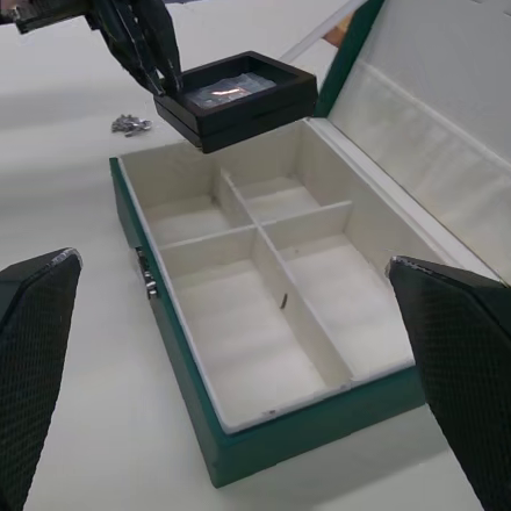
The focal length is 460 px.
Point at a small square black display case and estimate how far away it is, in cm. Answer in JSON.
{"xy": [237, 121], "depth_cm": 24.6}
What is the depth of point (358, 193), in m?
0.324
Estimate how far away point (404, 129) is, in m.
0.313
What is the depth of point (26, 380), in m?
0.071
